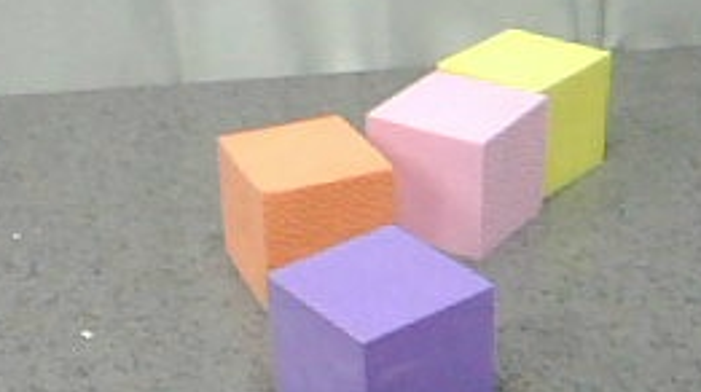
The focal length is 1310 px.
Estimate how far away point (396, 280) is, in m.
0.470
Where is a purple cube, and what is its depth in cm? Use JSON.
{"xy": [380, 323], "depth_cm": 44.7}
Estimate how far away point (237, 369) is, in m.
0.535
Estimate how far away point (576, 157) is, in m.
0.653
